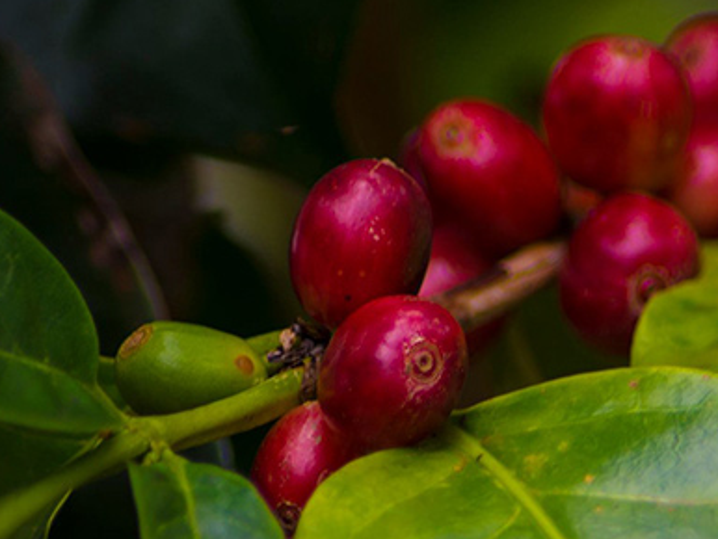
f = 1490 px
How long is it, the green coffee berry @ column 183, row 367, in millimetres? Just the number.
13

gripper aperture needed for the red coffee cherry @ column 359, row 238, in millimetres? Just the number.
14

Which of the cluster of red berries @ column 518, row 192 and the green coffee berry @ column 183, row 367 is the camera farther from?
cluster of red berries

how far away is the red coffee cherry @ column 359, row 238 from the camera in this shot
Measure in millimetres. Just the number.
143

